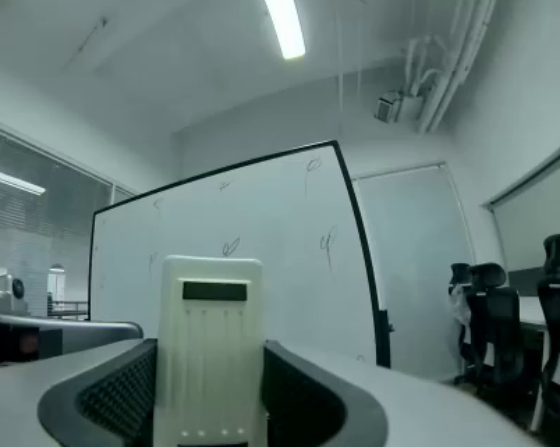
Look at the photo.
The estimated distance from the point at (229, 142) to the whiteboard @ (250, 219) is 2.47 metres.
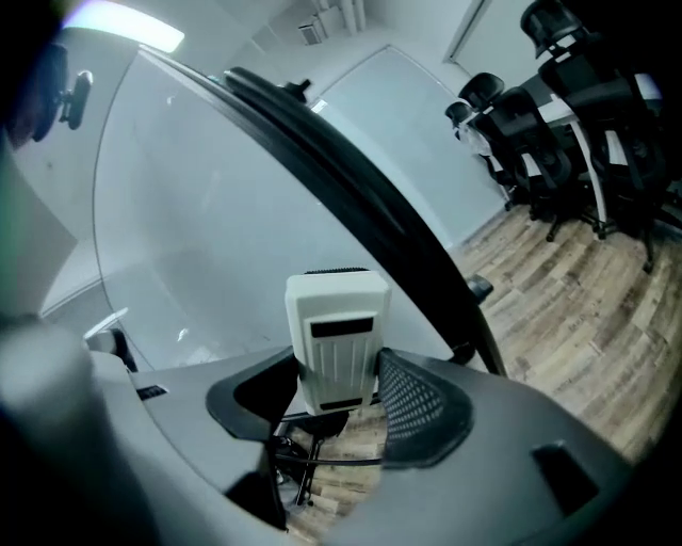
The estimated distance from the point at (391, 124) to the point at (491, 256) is 1.67 metres.
